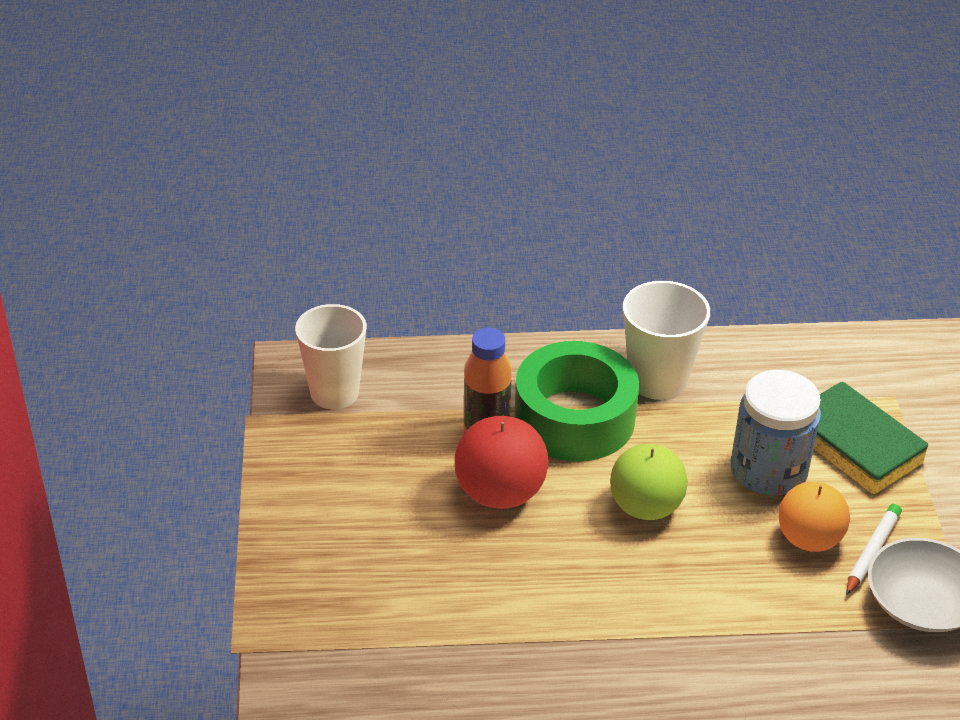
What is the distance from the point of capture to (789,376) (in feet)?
4.97

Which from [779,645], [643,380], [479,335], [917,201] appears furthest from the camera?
[917,201]

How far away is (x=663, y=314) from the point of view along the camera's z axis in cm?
164.4

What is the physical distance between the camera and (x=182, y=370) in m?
2.77

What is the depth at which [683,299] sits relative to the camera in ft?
5.34

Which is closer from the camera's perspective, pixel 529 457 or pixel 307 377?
pixel 529 457

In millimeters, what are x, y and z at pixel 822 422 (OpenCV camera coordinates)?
(319, 58, 1578)

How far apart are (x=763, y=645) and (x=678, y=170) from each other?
1.90 m

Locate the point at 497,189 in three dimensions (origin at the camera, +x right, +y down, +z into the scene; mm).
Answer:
(33, -318, 3153)

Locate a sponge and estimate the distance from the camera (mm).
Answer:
[865,439], 1562 mm

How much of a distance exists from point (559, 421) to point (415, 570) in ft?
0.64

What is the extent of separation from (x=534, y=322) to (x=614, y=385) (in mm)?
1278

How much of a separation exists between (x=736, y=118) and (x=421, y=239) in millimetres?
731

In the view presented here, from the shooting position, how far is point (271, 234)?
3041 mm

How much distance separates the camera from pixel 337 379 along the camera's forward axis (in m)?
1.59

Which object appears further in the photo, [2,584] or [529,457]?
[2,584]

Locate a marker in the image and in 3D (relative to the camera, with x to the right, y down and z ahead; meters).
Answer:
(873, 546), at (0.344, 0.163, 1.481)

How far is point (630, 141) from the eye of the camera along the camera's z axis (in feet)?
10.75

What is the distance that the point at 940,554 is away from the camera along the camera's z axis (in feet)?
4.81
